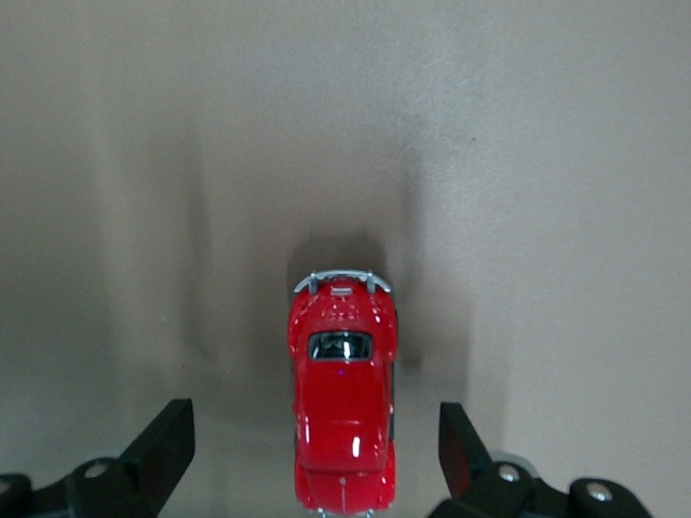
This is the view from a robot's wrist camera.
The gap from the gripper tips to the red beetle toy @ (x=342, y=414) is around 0.02 m.
